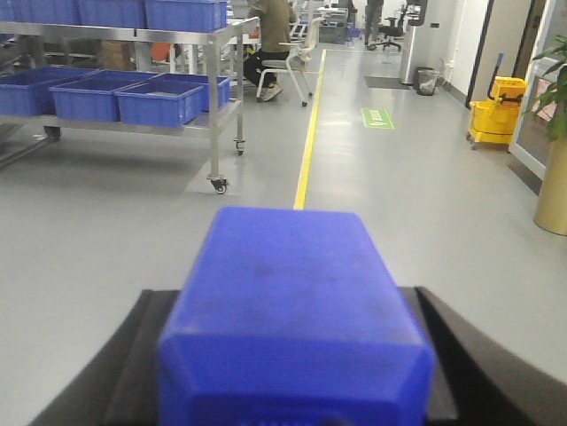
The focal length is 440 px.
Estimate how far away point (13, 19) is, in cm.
227.4
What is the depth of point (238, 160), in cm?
300.0
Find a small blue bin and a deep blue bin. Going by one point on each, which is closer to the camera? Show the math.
Small blue bin: pixel (154, 102), depth: about 229.6 cm
Deep blue bin: pixel (292, 328), depth: about 7.2 cm
Comparison: 7.2 < 229.6
Closer to the camera: deep blue bin
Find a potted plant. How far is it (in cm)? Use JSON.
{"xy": [550, 216], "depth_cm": 221.3}
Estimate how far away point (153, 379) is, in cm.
7.5
